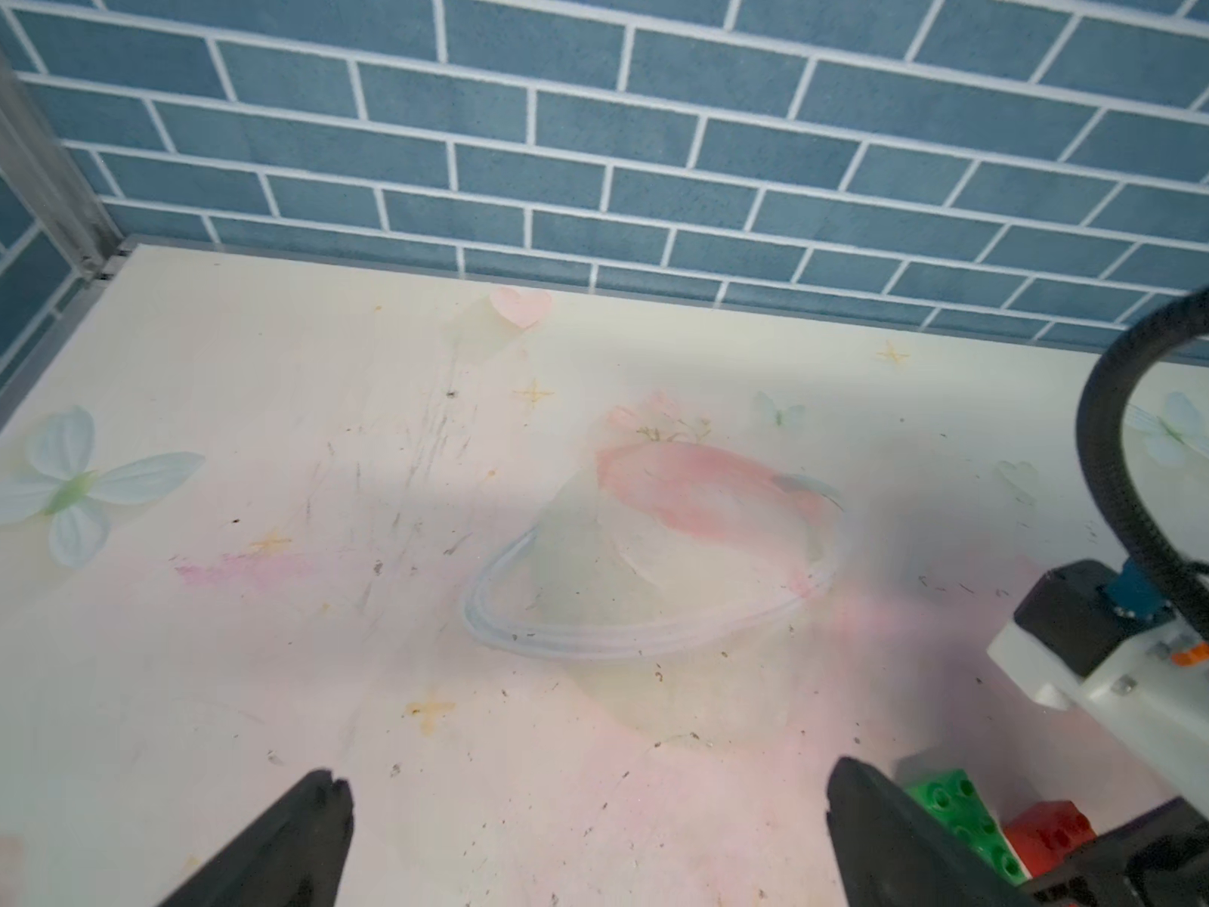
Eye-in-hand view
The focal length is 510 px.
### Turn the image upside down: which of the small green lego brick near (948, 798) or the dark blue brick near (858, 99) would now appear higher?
the small green lego brick

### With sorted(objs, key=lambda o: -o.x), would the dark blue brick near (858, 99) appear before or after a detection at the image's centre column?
before

